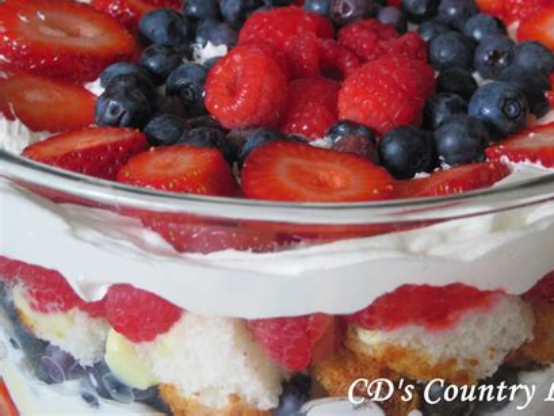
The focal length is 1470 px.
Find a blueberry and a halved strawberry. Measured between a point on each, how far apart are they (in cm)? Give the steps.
Blueberry: at (500, 109), depth ≈ 37.2 cm
Halved strawberry: at (312, 175), depth ≈ 33.2 cm
Difference across the image ≈ 5.0 cm
Depth difference = 37.2 − 33.2 = 4.0 cm
Total distance = √(difference across the image² + depth difference²) = √(5.0² + 4.0²) = 6.4 cm
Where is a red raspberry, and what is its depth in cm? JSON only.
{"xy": [386, 92], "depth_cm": 37.0}
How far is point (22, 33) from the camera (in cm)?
40.2
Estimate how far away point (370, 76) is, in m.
0.37
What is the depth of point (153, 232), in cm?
31.1
